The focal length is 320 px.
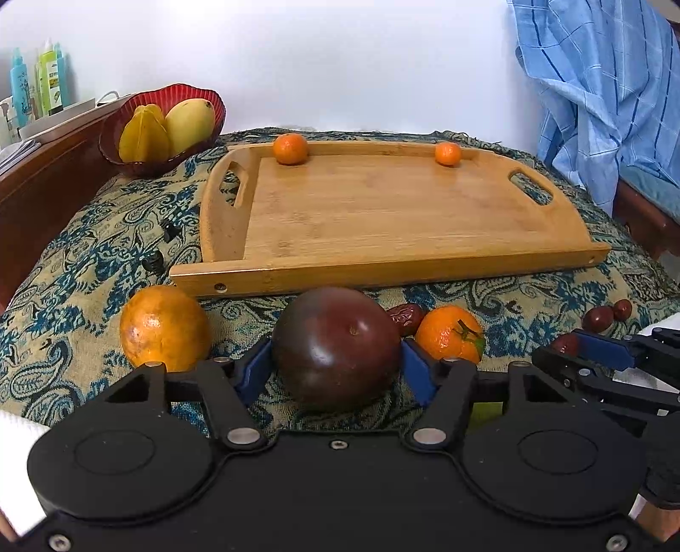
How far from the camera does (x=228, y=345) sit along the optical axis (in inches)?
6.87

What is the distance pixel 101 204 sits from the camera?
334 millimetres

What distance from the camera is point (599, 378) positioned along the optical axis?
112 mm

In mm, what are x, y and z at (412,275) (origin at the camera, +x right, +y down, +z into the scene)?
(49, 5, 208)

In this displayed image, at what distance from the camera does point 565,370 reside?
0.139m

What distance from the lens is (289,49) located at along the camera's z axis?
21.34 inches

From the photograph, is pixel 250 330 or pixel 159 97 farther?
pixel 159 97

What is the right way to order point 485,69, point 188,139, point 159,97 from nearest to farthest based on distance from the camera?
1. point 188,139
2. point 159,97
3. point 485,69

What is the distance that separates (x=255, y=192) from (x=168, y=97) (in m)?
0.372

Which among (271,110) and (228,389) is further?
(271,110)

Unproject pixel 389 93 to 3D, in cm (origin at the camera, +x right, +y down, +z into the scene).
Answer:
(11.2, -38.6, 61.9)

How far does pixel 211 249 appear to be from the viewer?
7.66 inches

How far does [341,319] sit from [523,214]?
26.9 cm

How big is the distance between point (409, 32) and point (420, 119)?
0.210 meters

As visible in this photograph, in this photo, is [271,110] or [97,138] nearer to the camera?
[97,138]

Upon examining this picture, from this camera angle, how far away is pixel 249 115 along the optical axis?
616 millimetres

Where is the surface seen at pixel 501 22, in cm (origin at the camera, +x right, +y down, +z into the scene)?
(38.7, -58.5, 50.8)

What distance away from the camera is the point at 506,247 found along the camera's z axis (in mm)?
212

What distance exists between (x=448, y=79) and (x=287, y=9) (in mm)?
389

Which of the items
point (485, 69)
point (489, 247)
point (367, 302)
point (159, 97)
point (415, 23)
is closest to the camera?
point (367, 302)

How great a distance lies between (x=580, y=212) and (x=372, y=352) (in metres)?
0.421

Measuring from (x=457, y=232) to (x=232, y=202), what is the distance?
21.4 cm

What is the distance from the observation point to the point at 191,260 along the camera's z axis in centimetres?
22.4
